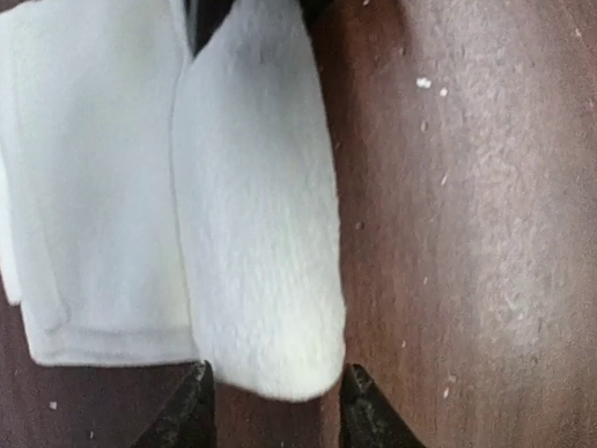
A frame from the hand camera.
How far do you have to raise or lower the gripper, in its own frame, to point straight at the cream-white terry towel at (163, 198) (centimeters)? Roughly is fine.
Answer:
3 up
Does reaching the cream-white terry towel at (163, 198) mean moving the hand left or right?
Answer:
left
Question for the scene: gripper goes 3 cm ahead in its facing direction — is the cream-white terry towel at (163, 198) still beyond it?
Answer:
Yes
